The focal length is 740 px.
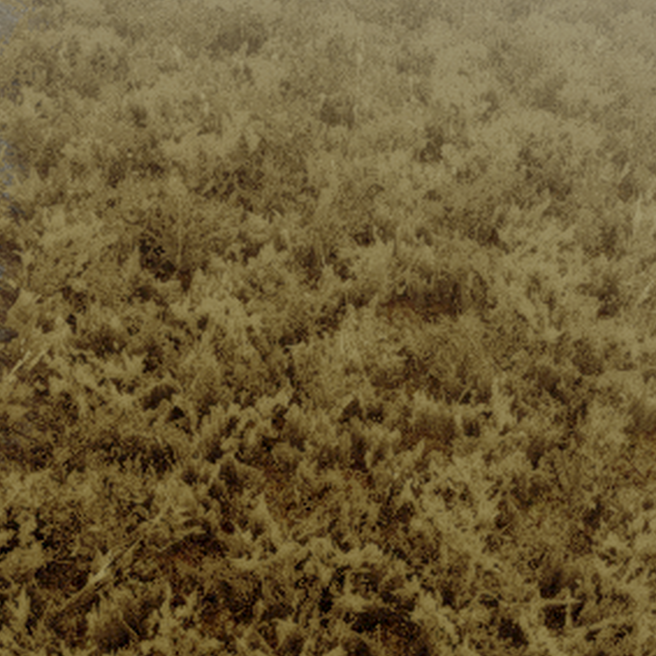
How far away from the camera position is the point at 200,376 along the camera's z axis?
4451 millimetres

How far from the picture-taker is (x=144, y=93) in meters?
7.04

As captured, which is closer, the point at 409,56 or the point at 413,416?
the point at 413,416

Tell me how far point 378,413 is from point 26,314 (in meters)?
2.42

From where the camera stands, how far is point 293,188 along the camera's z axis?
604 cm

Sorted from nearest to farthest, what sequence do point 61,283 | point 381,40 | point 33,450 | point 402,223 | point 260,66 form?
point 33,450, point 61,283, point 402,223, point 260,66, point 381,40

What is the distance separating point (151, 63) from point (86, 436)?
5.24m

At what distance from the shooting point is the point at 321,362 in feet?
16.1

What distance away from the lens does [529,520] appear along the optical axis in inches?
165

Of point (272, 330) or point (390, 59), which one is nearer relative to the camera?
point (272, 330)

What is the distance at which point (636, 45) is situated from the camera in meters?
8.35

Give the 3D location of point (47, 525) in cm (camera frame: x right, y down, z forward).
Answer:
(-148, 104, 387)

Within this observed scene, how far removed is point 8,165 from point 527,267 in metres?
4.32

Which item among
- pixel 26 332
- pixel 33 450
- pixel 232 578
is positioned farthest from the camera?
pixel 26 332

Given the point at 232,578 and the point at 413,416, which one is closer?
the point at 232,578

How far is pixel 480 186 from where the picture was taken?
578 cm

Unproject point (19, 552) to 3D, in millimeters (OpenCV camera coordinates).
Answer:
(-1479, 1083, 3520)

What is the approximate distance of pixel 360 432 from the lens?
4446 millimetres

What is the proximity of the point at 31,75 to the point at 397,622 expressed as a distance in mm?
6105

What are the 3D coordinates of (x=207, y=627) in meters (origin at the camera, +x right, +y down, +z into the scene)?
(-0.61, 1.52, 3.70)

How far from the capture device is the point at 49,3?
907cm

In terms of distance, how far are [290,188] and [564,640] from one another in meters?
3.94

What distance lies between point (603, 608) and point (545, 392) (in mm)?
1499
